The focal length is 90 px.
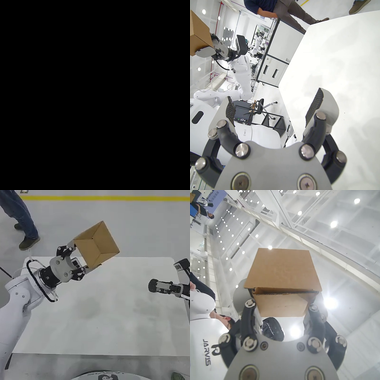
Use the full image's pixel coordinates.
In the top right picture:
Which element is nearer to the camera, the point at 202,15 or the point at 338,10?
the point at 338,10

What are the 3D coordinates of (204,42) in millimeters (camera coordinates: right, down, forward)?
(-228, -151, 209)

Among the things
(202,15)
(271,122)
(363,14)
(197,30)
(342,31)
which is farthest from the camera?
(202,15)

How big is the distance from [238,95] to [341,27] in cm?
72.3

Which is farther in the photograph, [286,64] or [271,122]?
[271,122]

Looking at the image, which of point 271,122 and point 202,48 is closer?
point 202,48

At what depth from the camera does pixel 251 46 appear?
6.646ft

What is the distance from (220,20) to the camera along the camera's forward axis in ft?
14.82

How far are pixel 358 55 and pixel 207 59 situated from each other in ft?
22.37

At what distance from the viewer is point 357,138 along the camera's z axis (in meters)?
0.24

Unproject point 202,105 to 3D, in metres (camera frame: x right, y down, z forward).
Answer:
(-0.406, 0.051, 0.377)

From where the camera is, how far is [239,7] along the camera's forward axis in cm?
449.0

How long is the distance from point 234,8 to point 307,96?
718.7cm

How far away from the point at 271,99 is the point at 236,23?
19.018ft

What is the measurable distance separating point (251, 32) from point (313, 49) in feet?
21.60

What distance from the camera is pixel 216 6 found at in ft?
13.19

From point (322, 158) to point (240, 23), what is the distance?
23.910 ft

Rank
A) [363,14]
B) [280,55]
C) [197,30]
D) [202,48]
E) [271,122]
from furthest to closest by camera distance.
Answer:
[271,122]
[280,55]
[363,14]
[202,48]
[197,30]

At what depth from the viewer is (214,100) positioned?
1.696ft

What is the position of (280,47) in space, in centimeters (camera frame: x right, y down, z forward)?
(-5.6, -52.8, 94.9)

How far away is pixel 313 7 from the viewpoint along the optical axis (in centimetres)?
209.6

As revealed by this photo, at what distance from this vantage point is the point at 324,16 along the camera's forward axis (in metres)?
1.62

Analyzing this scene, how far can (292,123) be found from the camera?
514 mm
